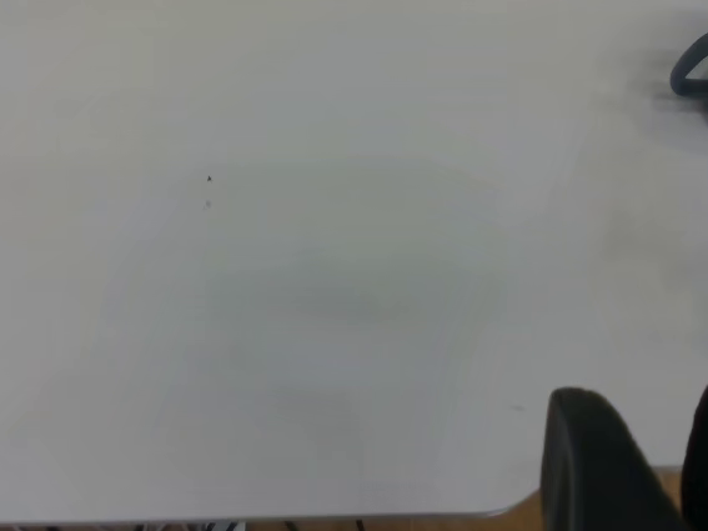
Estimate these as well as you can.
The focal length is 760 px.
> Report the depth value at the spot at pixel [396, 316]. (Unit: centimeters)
About 50.4 cm.
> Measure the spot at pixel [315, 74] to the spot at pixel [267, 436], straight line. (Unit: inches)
Estimated: 11.2 in.
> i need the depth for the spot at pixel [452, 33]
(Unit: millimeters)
The spot at pixel [452, 33] sits about 613 mm away.
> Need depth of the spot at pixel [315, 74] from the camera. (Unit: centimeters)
Somewhere near 59.5 cm.
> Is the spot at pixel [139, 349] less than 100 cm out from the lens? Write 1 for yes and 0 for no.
1
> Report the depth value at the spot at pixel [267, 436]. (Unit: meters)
I'd estimate 0.470 m.
